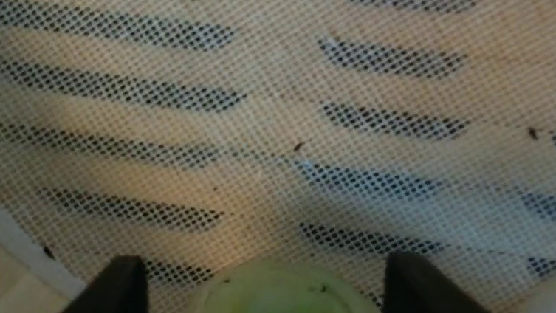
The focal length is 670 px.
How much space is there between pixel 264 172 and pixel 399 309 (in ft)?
0.164

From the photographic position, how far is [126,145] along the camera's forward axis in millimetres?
149

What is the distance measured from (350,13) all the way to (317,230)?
0.048 metres

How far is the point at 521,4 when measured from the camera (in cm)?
14.0

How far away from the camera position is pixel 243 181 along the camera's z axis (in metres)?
0.148

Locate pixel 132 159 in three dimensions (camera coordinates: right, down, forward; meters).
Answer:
(-0.033, 0.001, 0.149)

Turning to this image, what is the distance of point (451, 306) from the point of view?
0.096m

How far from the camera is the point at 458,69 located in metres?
0.142

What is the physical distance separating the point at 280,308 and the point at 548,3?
8.3 cm

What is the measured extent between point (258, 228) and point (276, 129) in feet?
0.074

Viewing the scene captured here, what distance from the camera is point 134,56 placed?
144 millimetres

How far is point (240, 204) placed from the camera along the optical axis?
0.489 feet

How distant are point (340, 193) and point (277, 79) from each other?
2.8cm

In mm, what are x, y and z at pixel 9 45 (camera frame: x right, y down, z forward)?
(-59, -24, 144)

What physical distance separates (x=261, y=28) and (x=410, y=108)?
0.036m

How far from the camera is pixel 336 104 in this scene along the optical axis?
0.144 metres

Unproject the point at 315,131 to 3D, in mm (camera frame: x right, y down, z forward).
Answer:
(8, -5, 145)

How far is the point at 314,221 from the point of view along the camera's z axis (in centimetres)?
14.9
